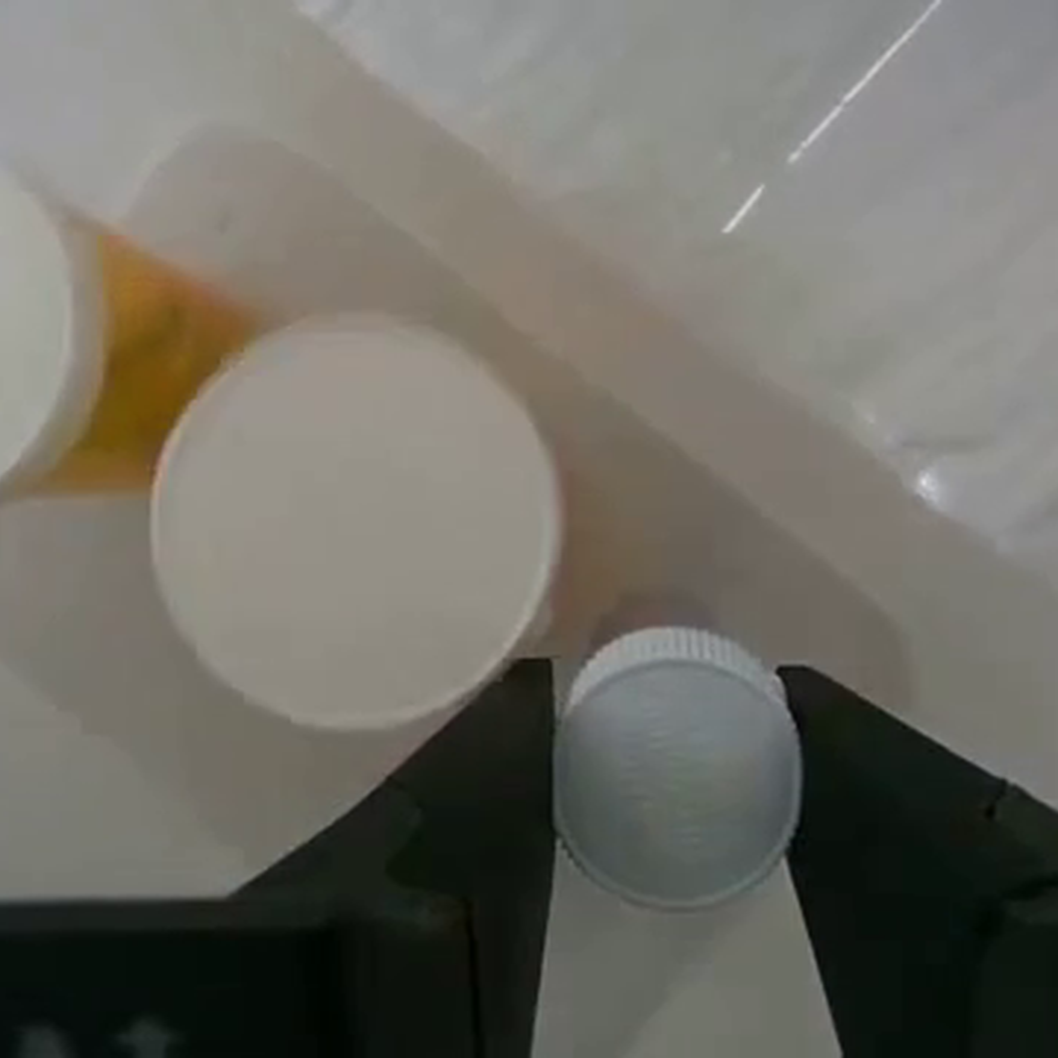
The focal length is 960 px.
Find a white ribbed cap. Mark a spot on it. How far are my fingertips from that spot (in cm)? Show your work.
Where the fingertips would meet: pixel (669, 704), depth ~ 11.0 cm
White ribbed cap: pixel (677, 771), depth ~ 11.0 cm
Forward = object depth - fingertip depth = 11.0 - 11.0 = 0.0 cm
Right of the fingertips ~ 0.1 cm
Down from the fingertips ~ 0.8 cm
Total distance = sqrt(forward**2 + right**2 + down**2) = sqrt(0.0**2 + 0.1**2 + 0.8**2) = 0.8 cm
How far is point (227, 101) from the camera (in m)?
0.185
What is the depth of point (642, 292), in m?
0.181
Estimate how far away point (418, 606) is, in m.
0.120
